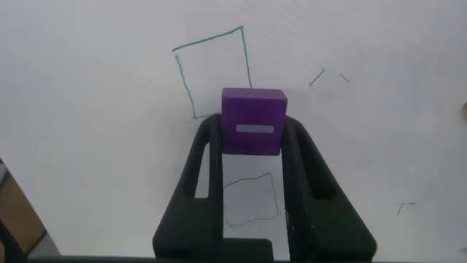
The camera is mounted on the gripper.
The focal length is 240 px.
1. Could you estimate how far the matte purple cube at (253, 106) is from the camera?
~10.6 cm.
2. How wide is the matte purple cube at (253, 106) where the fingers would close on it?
~2.9 cm.
